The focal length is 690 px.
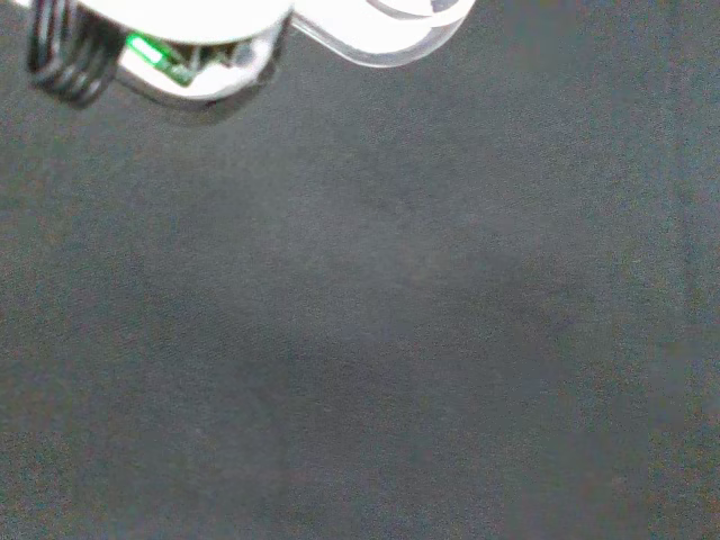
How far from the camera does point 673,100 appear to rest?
25.9 cm

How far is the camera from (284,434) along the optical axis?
17.1 cm

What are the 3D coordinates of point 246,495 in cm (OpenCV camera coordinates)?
(-2.7, 5.3, 16.3)

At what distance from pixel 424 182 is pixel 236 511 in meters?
0.110

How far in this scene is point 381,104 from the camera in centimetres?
22.1

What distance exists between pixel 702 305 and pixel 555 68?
0.318 feet

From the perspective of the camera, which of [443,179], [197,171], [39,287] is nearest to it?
[39,287]

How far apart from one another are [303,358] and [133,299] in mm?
45

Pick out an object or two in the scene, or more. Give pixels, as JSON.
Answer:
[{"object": "weighing funnel", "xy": [378, 47]}]

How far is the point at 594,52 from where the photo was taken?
25.8 centimetres

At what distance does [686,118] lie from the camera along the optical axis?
0.257m

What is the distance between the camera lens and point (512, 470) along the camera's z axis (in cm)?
18.4

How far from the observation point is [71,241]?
17.6cm

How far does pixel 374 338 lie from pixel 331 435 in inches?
1.15

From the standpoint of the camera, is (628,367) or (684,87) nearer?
(628,367)

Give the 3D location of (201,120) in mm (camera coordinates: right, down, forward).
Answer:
(-47, -44, 200)

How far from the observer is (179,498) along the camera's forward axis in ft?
0.522

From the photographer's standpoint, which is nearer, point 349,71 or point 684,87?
point 349,71
